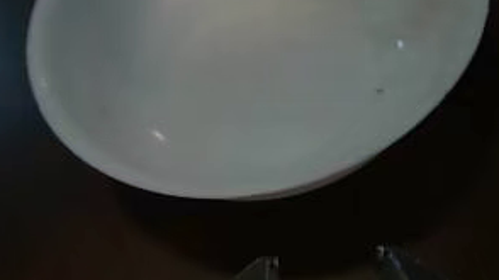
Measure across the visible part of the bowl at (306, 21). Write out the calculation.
Physical size ≈ 14.6 cm
Edge pixels: (31, 21), (484, 21)
Size in pixels = 484 − 31 = 453 px
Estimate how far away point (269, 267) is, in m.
0.106
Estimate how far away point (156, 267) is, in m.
0.233
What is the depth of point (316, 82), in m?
0.245
